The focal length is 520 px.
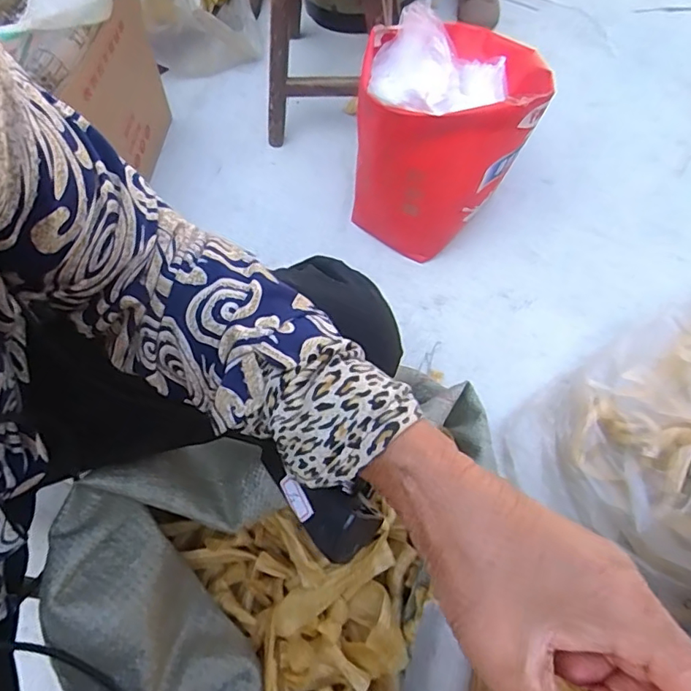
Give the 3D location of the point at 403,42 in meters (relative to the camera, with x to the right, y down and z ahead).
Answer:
(0.079, -0.412, 0.676)

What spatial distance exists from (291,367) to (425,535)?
3.65 inches

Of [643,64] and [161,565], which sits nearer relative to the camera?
[161,565]

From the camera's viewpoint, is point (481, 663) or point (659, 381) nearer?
point (481, 663)

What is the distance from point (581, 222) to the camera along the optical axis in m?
0.90

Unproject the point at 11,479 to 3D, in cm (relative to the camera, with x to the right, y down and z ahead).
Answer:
(-22.9, 9.1, 35.1)

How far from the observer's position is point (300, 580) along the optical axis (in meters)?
0.49

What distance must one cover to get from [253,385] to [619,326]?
0.72 meters

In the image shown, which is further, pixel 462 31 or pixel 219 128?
pixel 219 128

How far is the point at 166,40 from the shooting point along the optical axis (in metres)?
0.96

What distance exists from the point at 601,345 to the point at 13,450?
76.3cm

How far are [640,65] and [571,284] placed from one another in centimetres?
56.1

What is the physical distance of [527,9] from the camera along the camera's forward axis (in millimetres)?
1154

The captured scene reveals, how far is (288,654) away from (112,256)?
38.0 centimetres

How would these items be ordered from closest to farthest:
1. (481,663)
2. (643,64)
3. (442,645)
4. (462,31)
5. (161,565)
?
(481,663) < (442,645) < (161,565) < (462,31) < (643,64)

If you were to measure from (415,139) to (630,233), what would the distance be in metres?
0.46

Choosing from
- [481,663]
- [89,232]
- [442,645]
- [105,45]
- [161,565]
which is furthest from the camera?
[105,45]

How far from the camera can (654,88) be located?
1.03m

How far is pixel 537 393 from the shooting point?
79.8 cm

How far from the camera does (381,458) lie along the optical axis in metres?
0.24

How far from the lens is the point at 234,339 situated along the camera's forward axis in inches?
10.51

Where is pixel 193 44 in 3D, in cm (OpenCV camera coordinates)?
(-30.6, -60.8, 97.2)

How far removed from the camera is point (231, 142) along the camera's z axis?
38.89 inches
